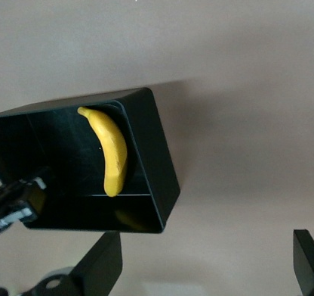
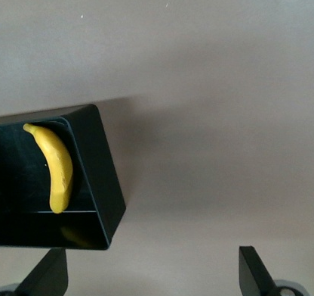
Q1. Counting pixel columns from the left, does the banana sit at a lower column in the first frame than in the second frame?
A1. no

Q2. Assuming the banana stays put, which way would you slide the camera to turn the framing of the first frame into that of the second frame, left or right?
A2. right

